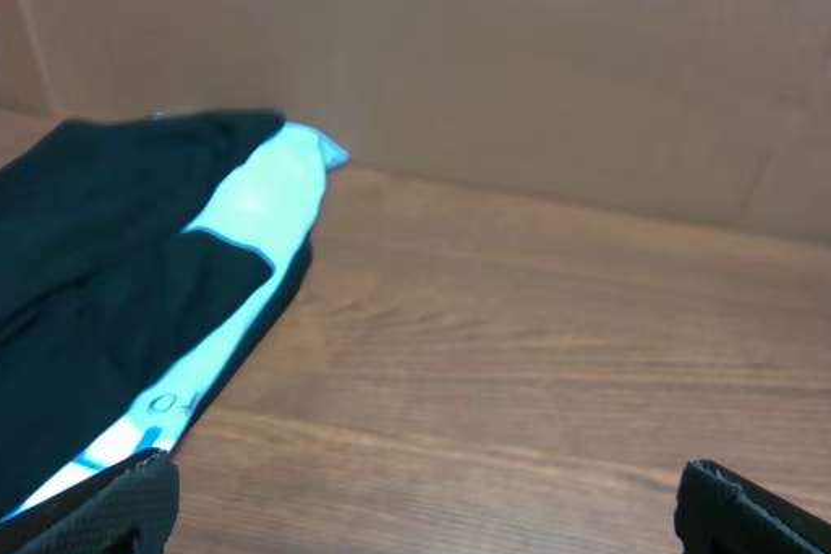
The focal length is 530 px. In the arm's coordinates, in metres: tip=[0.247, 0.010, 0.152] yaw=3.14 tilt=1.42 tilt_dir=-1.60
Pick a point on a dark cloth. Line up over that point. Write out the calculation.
Dark cloth: pixel (110, 329)
Spot straight below the gripper: below the image
Error right in the image: about -0.155 m
Error up in the image: about 0.165 m
Image right, in the arm's axes = (cos(yaw), sin(yaw)) = (cos(3.14), sin(3.14)) = (-1.000, 0.002)
Image up, in the arm's axes = (-sin(yaw), cos(yaw)) = (-0.002, -1.000)
Move = error right * image right + error up * image up = -0.155 * (-1.000, 0.002) + 0.165 * (-0.002, -1.000) = (0.155, -0.165) m
Target = tip + move = (0.247, 0.010) + (0.155, -0.165) = (0.402, -0.155) m
Length of the move = sqrt(0.155^2 + (-0.165)^2) = 0.226 m
Already lined up (within 0.02 m)? 0.226 >= 0.02, so no
